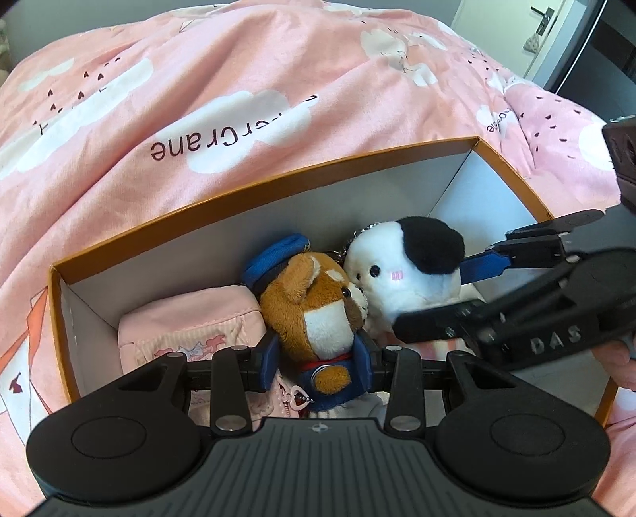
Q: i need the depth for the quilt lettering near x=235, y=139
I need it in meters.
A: 0.254 m
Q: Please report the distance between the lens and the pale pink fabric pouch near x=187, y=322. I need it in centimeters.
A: 14.2 cm
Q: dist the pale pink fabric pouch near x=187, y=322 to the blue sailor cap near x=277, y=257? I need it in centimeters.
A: 6.0 cm
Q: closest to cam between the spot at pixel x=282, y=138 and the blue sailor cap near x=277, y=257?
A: the blue sailor cap near x=277, y=257
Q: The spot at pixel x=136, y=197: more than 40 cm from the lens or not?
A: no
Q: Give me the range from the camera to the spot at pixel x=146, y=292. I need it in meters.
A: 0.136 m
